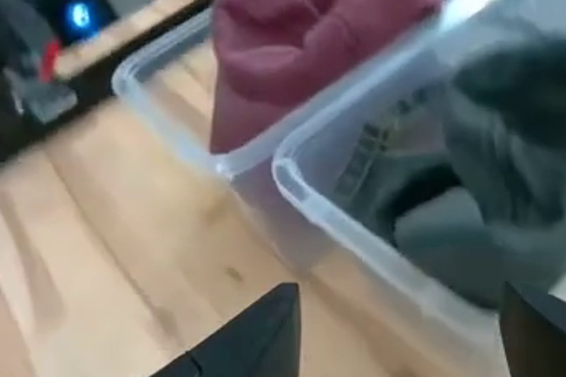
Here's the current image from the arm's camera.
vertical offset of the pink hat from the tool axis in the tool frame? Use cm.

5.8 up

how much do we shift the wrist sideways to center the fingers on the pink hat
Use cm.

2.6 left

How much further along its pointing direction must the tool tip go to reach the level of the pink hat? Use cm. Just the number.

29.7

